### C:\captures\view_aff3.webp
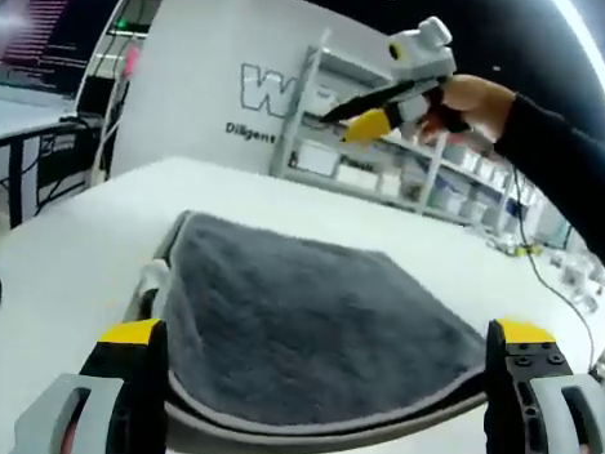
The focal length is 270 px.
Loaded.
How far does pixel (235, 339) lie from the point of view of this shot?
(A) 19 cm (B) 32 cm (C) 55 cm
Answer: (A) 19 cm
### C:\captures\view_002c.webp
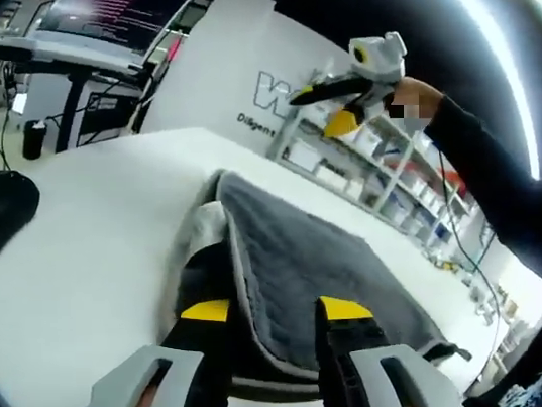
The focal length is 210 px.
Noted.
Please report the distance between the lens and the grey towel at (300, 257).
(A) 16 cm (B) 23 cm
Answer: (B) 23 cm
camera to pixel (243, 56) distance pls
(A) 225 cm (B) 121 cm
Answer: (A) 225 cm
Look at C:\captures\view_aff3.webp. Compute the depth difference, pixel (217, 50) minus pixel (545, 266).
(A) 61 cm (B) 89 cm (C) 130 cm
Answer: (C) 130 cm
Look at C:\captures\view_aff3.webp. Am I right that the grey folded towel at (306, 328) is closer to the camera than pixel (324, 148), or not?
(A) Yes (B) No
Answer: (A) Yes
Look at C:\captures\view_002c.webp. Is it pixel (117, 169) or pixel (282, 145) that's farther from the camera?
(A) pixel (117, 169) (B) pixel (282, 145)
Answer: (B) pixel (282, 145)
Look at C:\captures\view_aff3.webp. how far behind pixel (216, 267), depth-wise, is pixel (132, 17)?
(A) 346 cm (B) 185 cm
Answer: (B) 185 cm
